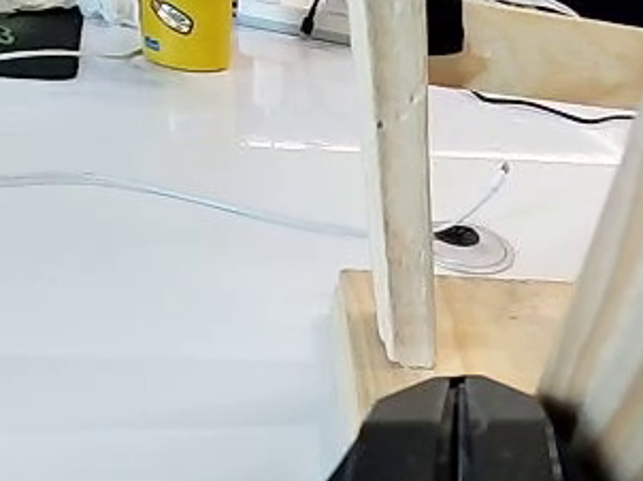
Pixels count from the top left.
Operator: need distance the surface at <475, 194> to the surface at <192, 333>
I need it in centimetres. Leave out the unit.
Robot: 22.9
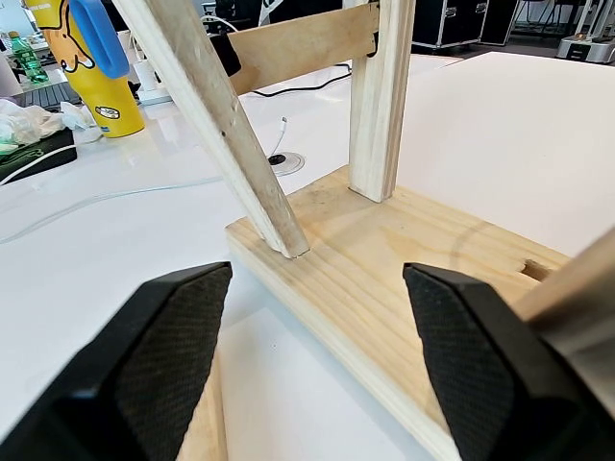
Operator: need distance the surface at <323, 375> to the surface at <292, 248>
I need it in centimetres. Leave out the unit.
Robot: 7.7
